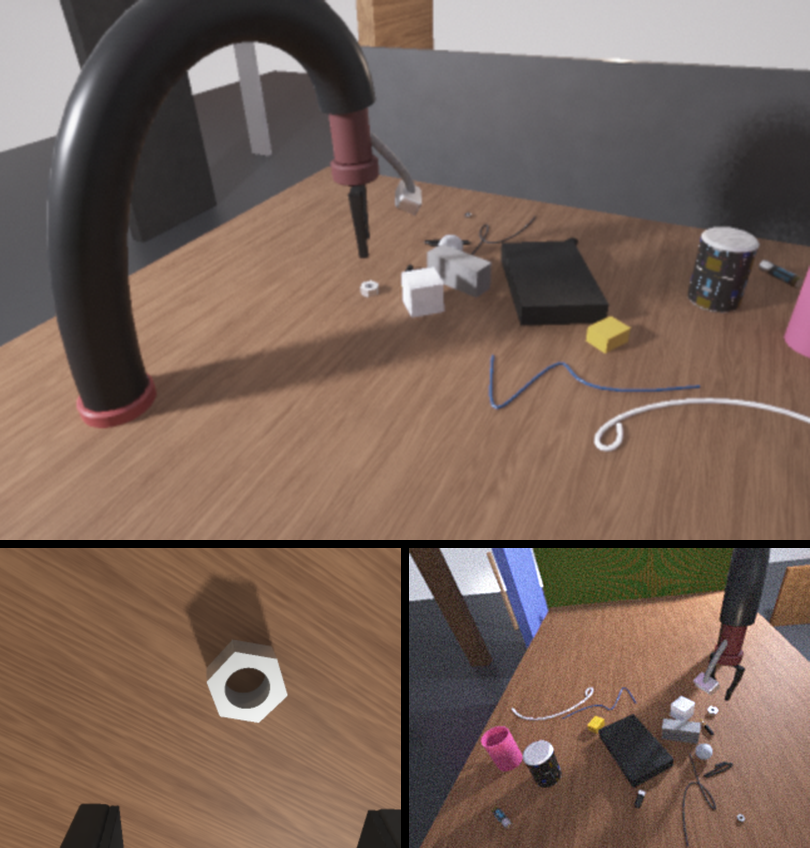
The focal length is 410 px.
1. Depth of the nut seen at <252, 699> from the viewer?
Approximately 15.5 cm
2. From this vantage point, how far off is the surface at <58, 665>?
Approximately 15.7 cm
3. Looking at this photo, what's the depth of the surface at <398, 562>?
Approximately 14.0 cm
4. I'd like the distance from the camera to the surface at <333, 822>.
Approximately 19.2 cm
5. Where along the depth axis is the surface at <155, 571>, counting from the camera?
Approximately 14.2 cm
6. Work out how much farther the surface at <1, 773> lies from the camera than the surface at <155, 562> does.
Approximately 4.1 cm
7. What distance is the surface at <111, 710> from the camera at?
Approximately 16.6 cm
